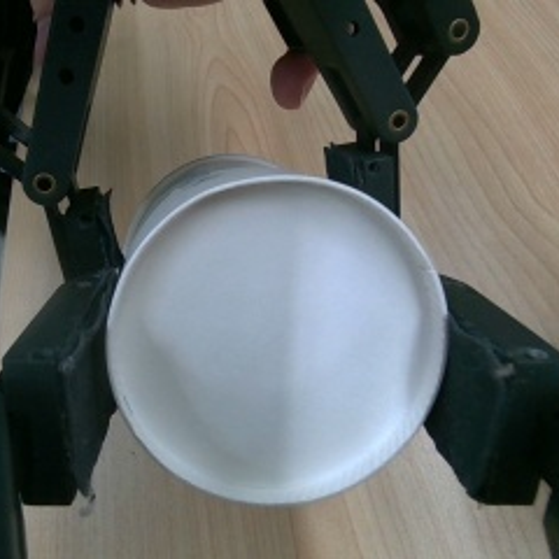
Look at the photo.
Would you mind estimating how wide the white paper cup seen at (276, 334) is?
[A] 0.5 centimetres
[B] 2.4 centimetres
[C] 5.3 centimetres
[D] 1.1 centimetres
[C]
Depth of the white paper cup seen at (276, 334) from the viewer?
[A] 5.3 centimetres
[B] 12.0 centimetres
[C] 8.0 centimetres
[C]
